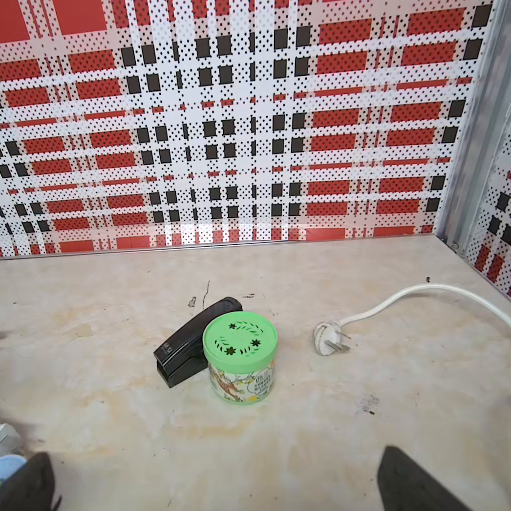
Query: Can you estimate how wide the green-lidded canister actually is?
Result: Best guess: 5.9 cm.
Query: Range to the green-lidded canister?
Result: It's 29.8 cm away.
